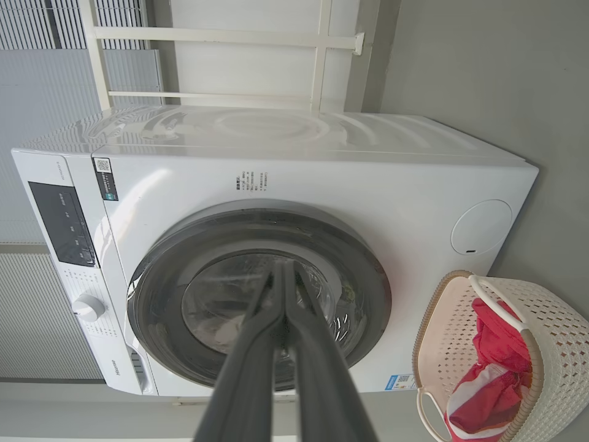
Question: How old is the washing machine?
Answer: Can't tell from the photo.

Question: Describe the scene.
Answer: The view is turned sideways and shows a white front-loading washing machine with a round, dark-rimmed door. A cream perforated basket holding red and white fabric sits on the grey floor beside it. A dark gripper reaches in from the edge of the frame, and a pale metal frame stands next to the machine.

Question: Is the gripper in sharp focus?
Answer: No, the gripper looks blurry, while the things behind it are clearer.

Question: How far away from the viewer does the basket seen at (570, 344) sit?
Answer: Approximately 35.4 centimeters

